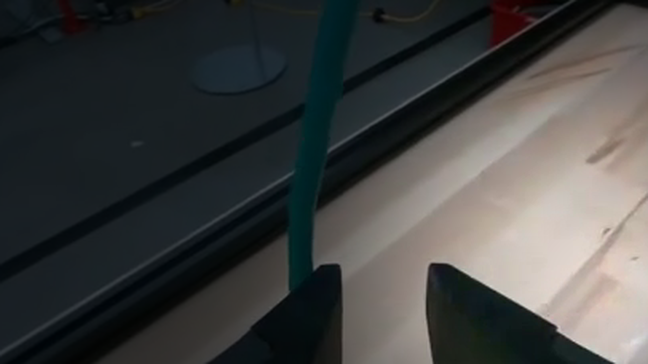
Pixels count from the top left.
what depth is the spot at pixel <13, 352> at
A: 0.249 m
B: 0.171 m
A
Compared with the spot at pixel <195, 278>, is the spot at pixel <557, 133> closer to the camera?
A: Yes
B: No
B
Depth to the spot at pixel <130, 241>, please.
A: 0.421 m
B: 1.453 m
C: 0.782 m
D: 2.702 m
B
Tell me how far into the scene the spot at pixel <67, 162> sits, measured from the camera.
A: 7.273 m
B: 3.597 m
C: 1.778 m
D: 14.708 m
C
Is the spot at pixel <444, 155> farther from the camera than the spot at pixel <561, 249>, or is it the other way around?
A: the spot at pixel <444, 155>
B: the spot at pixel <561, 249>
A
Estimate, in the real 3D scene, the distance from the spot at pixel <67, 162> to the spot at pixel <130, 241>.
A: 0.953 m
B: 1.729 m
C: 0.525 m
C
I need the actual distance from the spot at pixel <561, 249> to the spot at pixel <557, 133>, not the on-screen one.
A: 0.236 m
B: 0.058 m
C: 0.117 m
C
